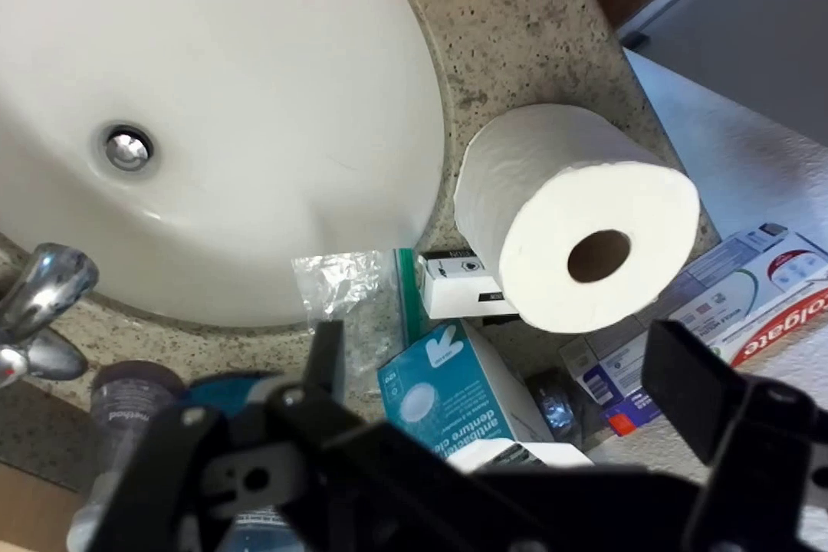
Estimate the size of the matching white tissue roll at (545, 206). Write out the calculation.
Real span ≈ 17.0 cm
Edge pixels: (466, 151), (662, 288)
Span in pixels = √((662 - 466)² + (288 - 151)²) = 239 px
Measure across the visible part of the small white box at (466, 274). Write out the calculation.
Real span ≈ 5.6 cm
Edge pixels: (465, 250), (469, 316)
Span in pixels = √((469 - 465)² + (316 - 250)²) = 66 px
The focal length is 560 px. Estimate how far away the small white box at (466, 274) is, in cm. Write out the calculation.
Distance = focal length × real span / span in pixels = 560 × 5.6 / 66 = 47.5 cm
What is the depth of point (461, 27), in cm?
38.4
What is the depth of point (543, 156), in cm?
35.2
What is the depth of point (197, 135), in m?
0.532
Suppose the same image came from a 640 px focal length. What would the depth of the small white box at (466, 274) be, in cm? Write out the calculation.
Distance = focal length × real span / span in pixels = 640 × 5.6 / 66 = 54.3 cm
